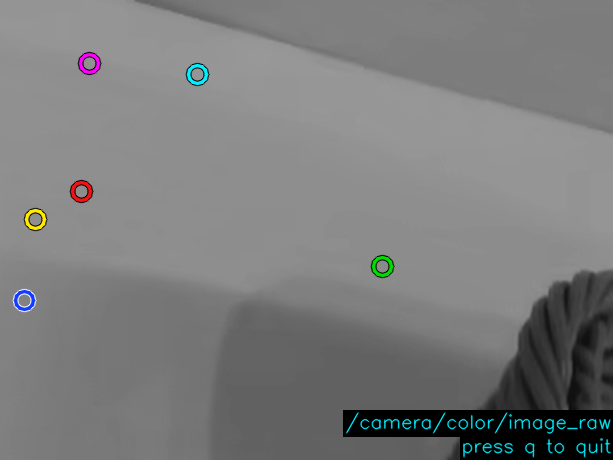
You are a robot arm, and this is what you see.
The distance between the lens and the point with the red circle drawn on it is 352 mm.
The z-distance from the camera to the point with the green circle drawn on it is 407 mm.
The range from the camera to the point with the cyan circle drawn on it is 395 mm.
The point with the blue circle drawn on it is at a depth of 326 mm.
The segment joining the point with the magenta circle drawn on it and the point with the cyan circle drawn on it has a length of 38 mm.
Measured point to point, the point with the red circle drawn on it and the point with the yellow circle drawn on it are 19 mm apart.
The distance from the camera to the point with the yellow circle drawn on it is 339 mm.
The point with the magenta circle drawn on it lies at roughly 375 mm from the camera.
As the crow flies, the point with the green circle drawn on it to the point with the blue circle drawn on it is 130 mm.
